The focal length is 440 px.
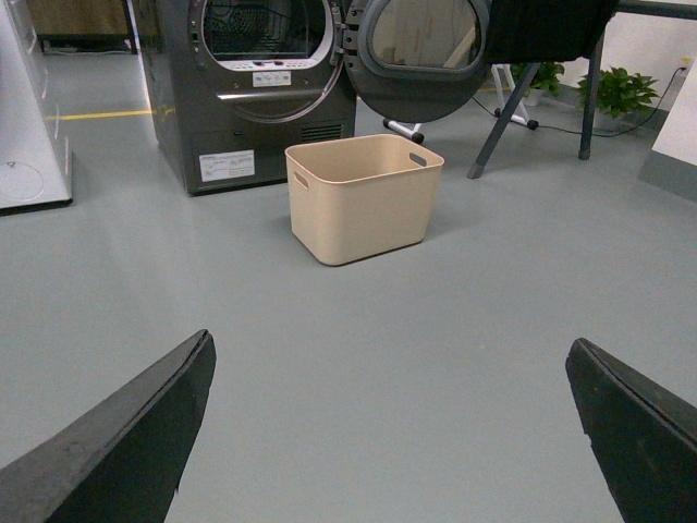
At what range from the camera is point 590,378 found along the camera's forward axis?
0.296 ft

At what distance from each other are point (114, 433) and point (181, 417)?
0.018 metres

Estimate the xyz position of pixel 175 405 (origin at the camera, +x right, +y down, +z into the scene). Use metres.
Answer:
(-0.032, 0.026, 0.081)

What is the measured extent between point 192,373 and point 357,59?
141.6 cm

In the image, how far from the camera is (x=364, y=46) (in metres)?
1.312

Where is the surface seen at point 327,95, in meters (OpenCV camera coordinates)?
(-0.068, -0.575, 1.446)

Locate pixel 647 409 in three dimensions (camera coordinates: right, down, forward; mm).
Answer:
(53, 25, 76)

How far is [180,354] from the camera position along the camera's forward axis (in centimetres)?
8.7

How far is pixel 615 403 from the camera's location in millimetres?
83

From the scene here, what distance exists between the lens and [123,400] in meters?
0.074

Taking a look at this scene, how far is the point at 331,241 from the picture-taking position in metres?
1.101

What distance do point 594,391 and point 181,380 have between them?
0.273 ft

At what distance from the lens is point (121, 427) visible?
68mm

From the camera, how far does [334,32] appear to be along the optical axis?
136.1cm

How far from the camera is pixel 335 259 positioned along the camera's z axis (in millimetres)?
1135
